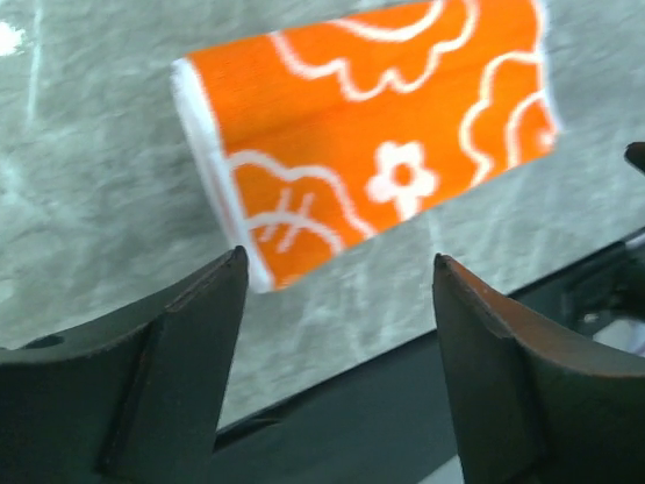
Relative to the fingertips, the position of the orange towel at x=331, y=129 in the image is higher.
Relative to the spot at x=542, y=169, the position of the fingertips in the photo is lower.
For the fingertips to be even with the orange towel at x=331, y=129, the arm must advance 0.11 m.
